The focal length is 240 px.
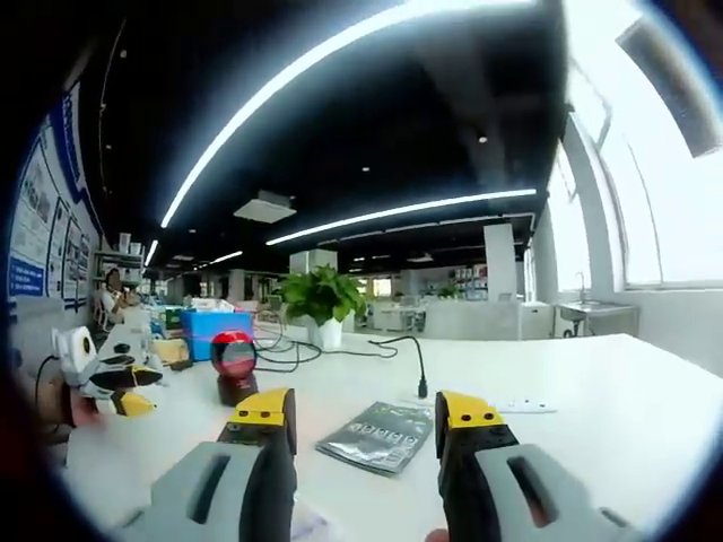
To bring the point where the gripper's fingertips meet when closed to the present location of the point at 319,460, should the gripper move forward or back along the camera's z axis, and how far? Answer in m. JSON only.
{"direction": "forward", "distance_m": 0.094}

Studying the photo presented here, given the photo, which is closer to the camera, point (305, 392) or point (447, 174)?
point (305, 392)

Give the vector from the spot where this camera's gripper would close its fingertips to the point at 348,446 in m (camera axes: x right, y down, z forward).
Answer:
(-0.046, 0.161, 0.124)

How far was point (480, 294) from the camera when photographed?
199.06 inches

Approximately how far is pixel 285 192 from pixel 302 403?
3884 millimetres

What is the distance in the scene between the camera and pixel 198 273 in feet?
16.832

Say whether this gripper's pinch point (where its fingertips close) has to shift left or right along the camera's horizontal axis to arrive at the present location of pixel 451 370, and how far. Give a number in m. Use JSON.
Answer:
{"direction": "right", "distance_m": 0.180}

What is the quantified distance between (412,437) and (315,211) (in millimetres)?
4541

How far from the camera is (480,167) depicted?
2926 millimetres

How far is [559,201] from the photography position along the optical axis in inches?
103.71

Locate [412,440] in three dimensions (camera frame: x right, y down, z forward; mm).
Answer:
(49, 216, 263)

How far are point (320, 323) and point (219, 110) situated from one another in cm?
252.5

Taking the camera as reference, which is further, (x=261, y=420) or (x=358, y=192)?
(x=358, y=192)

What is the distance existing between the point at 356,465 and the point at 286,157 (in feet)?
10.869

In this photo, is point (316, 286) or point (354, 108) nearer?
point (316, 286)

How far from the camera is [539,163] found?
8.400 feet

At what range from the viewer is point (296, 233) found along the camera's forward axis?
4954mm

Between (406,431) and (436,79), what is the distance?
2.472 metres

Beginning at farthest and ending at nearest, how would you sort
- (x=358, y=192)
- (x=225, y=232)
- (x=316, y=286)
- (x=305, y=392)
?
(x=225, y=232)
(x=358, y=192)
(x=316, y=286)
(x=305, y=392)

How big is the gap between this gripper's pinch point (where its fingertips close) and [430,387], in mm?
392

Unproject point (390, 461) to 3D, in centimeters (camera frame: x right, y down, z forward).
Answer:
(1.7, 21.2, 21.9)

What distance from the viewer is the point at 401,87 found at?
171.6cm

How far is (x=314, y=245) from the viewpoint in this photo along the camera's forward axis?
542.5 cm

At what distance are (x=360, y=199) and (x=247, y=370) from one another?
3948 millimetres

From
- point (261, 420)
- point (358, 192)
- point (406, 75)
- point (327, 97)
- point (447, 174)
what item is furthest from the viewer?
point (358, 192)

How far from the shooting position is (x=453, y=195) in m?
3.743

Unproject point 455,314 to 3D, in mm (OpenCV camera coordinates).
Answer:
(369, 166, 1055)
